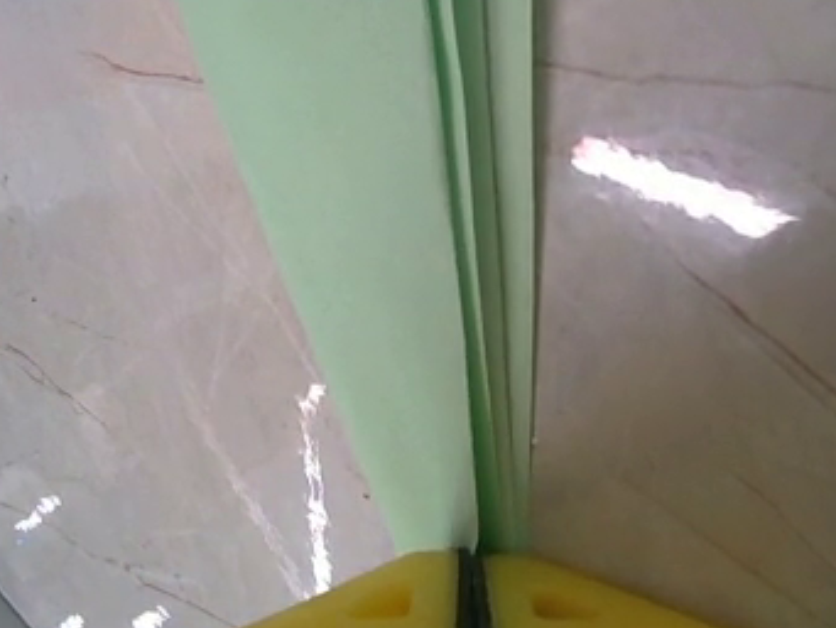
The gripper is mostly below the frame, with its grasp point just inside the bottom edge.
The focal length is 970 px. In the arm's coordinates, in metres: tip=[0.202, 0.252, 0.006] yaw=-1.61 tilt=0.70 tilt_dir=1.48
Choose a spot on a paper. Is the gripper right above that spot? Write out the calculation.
Paper: at (302, 18)
Where the gripper would land: (489, 593)
Gap right in the picture ≈ -0.018 m
Gap up in the picture ≈ 0.053 m
Picture right, in the arm's axes = (cos(yaw), sin(yaw)) = (cos(-1.61), sin(-1.61)) = (-0.039, -0.999)
Picture up, in the arm's axes = (-sin(yaw), cos(yaw)) = (0.999, -0.039)
Move = gap right × picture right + gap up × picture up = -0.018 × (-0.039, -0.999) + 0.053 × (0.999, -0.039) = (0.054, 0.016) m
Goal = tip + move = (0.202, 0.252) + (0.054, 0.016) = (0.256, 0.268) m
Distance to move = √(0.054² + 0.016²) = 0.056 m
Lined up (within 0.02 m)? 0.056 ≥ 0.02, so no
